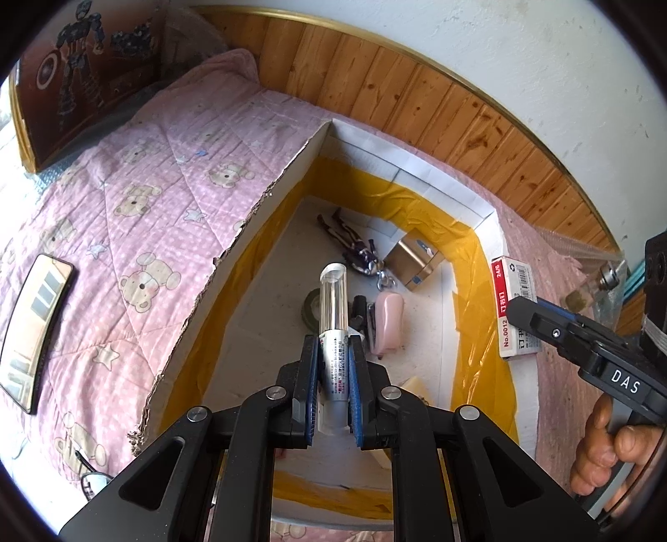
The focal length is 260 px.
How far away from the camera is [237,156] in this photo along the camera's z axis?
1.117 ft

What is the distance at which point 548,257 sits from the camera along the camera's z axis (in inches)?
22.19

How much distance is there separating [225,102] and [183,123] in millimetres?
126

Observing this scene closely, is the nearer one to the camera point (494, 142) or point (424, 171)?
point (424, 171)

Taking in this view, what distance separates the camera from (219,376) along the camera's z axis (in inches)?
7.36

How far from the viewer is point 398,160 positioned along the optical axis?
0.249 meters

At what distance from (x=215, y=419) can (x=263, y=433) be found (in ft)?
0.068

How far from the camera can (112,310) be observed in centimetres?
17.8

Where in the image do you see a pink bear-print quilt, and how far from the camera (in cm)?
[137, 200], 24.5 cm

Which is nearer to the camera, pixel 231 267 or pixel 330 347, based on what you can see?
pixel 330 347

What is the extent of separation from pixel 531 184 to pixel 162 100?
0.939m

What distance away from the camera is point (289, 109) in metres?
0.482

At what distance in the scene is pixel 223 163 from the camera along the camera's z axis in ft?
1.062

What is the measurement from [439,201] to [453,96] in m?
0.407

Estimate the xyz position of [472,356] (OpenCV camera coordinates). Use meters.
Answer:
(0.142, 0.080, 0.221)

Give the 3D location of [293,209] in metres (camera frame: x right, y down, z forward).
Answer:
(-0.042, -0.077, 0.287)

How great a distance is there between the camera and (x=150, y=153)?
0.957 feet

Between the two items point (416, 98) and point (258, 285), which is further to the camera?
point (416, 98)
